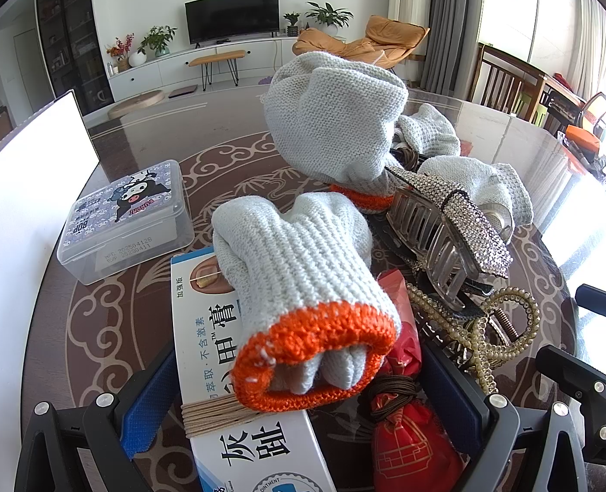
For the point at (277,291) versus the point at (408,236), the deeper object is the point at (408,236).
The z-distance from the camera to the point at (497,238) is 3in.
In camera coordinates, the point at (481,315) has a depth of 4in.
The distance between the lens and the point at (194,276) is 4in.
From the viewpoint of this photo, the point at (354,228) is 4in away.
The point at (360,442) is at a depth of 3in.
